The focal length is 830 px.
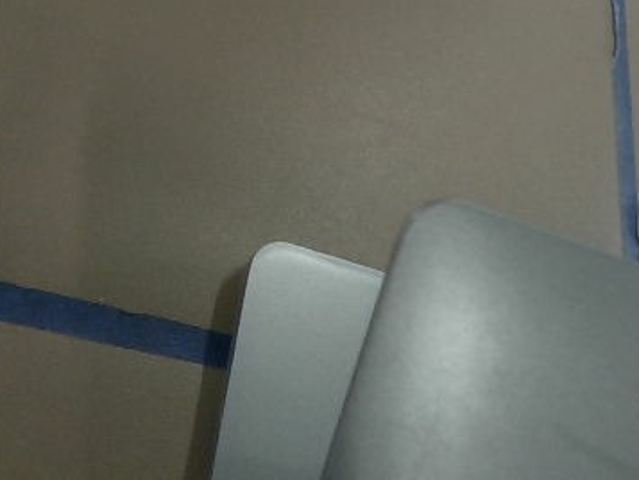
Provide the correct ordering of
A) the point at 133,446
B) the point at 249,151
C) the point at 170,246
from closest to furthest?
the point at 133,446
the point at 170,246
the point at 249,151

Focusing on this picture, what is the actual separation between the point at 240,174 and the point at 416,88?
3.12 inches

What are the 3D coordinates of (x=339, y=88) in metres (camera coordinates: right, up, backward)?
(0.007, 0.051, -0.279)

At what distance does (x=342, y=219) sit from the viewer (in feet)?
0.86

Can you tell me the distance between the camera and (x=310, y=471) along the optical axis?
222 mm

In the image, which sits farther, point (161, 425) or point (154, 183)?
point (154, 183)

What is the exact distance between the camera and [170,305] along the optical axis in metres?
0.23

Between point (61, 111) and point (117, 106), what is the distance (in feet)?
0.05

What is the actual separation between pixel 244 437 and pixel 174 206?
68mm

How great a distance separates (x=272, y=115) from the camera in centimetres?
26.4

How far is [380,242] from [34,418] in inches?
4.51

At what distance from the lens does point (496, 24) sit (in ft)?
1.06

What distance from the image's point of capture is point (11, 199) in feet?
0.72

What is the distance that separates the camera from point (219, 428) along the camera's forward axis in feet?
0.71

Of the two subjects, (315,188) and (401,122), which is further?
(401,122)

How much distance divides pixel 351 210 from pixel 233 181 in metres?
0.04

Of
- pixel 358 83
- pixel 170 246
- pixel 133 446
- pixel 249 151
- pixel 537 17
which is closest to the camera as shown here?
pixel 133 446

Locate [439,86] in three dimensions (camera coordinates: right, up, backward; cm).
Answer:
(4.3, 5.5, -29.9)

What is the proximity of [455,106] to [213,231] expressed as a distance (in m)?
0.11

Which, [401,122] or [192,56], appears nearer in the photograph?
[192,56]

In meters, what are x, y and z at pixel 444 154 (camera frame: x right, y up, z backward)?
(0.044, 0.030, -0.289)

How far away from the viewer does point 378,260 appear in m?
0.26

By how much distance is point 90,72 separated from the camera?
0.24 meters
